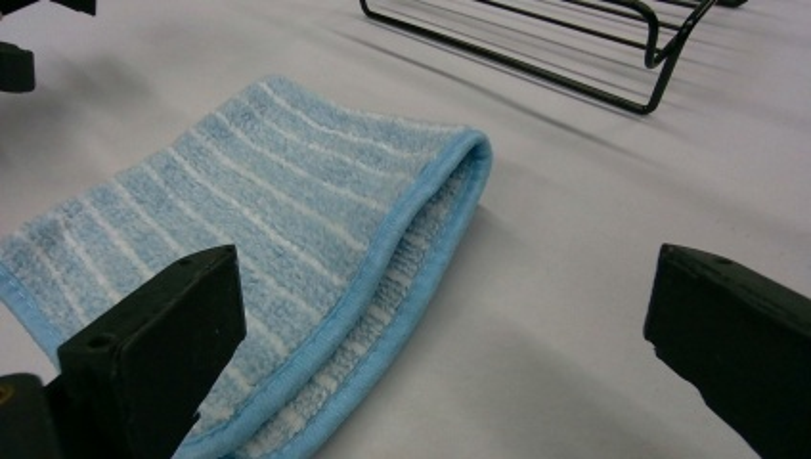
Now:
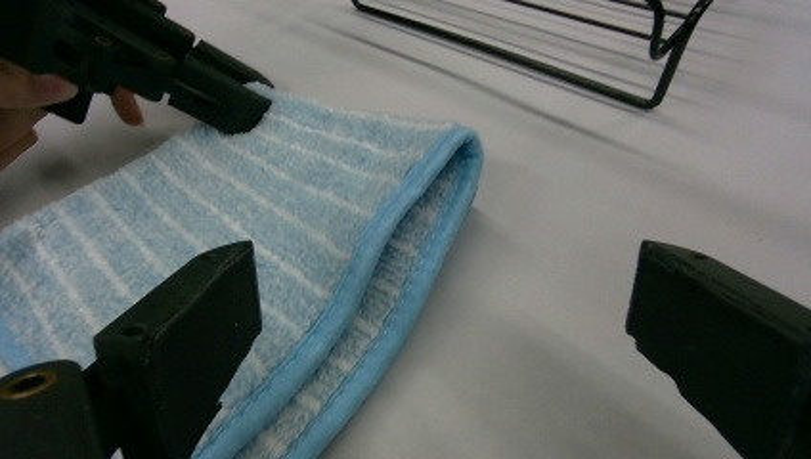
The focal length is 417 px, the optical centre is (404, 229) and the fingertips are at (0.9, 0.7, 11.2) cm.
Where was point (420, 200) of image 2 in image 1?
[432, 198]
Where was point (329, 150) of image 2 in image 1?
[347, 149]
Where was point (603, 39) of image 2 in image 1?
[601, 47]
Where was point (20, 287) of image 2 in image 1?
[51, 273]
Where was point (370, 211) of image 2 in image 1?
[386, 206]
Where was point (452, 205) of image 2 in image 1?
[462, 203]
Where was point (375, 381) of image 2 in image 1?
[387, 364]
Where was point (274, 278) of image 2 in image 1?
[294, 267]
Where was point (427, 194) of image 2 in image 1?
[439, 192]
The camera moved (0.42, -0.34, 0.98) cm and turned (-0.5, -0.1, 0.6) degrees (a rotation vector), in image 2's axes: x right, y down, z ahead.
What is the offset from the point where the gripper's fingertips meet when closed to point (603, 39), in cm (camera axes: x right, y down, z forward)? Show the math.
Same point in image 1: (601, 47)
Lens distortion: small
With the camera's turn undone = (601, 47) rotated by (0.5, 0.1, -0.6) degrees = (601, 40)
Parallax in x = 601 − 603 = -2 px, too small to triangulate
Estimated depth ≈ 21.5 cm
Right of the camera = (x − centre x) × depth / focal length = (603 − 404) × 21.5 / 417 = 10.3 cm
Down from the camera = (y − centre y) × depth / focal length = (39 − 229) × 21.5 / 417 = -9.8 cm
Offset = (right, down, depth) − fingertips = (10.3, -9.8, 21.5) − (0.9, 0.7, 11.2) = (9.4, -10.5, 10.3) cm
Between the fingers? no
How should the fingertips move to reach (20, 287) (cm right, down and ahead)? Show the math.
Same point in image 1: (51, 273)
Lens distortion: small
With the camera's turn undone = (51, 273) rotated by (0.5, 0.1, -0.6) degrees = (53, 273)
Parallax in x = 53 − 20 = 33 px
Pixels from centre = 53 − 404 = -351 px
Depth = (focal length × move right − pixels from centre × move ahead) / parallax = (417 × 0.42 − (-351) × 0.98) / 33 = (175.14 − (-343.98)) / 33 = 519.12 / 33 = 15.7 cm
Right of the camera = (x − centre x) × depth / focal length = (20 − 404) × 15.7 / 417 = -14.5 cm
Down from the camera = (y − centre y) × depth / focal length = (287 − 229) × 15.7 / 417 = 2.2 cm
Offset = (right, down, depth) − fingertips = (-14.5, 2.2, 15.7) − (0.9, 0.7, 11.2) = (-15.4, 1.5, 4.5) cm
Between the fingers? no
